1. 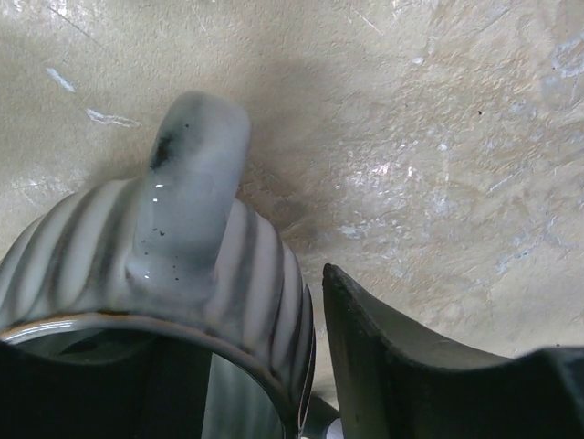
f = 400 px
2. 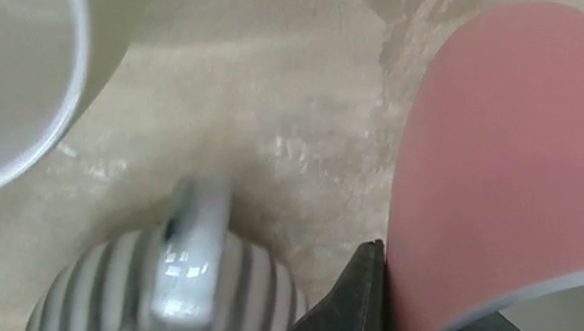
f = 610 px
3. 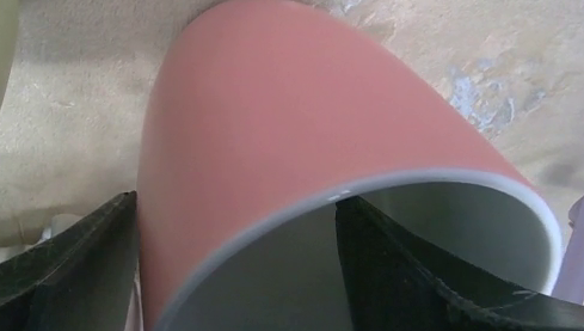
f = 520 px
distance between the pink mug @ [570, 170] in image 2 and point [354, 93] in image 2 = 140 millimeters.
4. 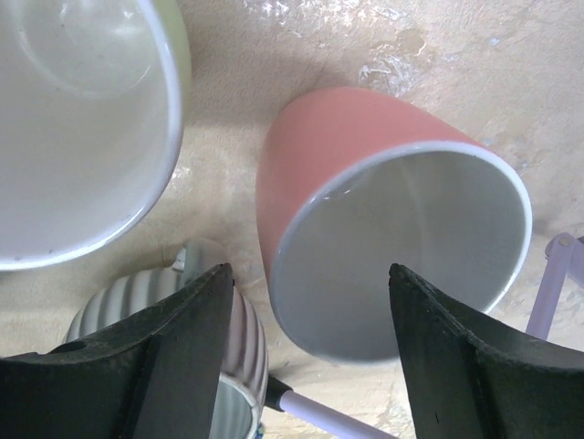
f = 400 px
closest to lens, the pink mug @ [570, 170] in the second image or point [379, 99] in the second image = The pink mug @ [570, 170] in the second image.
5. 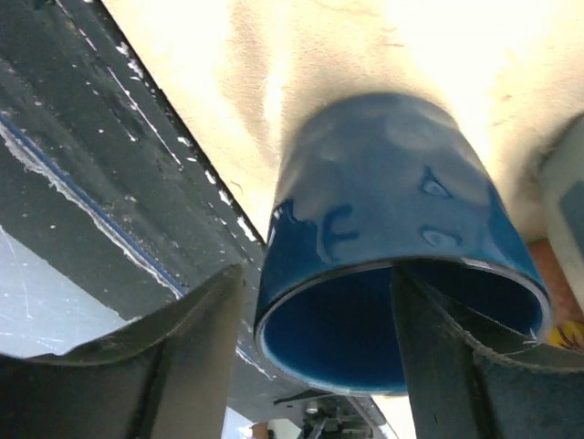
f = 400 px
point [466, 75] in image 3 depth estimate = 205 millimeters.
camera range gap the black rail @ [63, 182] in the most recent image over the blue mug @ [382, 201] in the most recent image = 73 millimeters.
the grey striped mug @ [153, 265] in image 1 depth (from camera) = 79 millimeters.
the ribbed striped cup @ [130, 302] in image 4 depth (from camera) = 178 millimeters.
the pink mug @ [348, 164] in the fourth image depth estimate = 97 millimeters.
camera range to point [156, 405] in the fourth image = 77 millimeters.
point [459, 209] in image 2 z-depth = 103 millimeters.
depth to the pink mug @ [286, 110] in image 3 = 104 millimeters.
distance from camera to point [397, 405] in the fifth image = 384 millimeters.
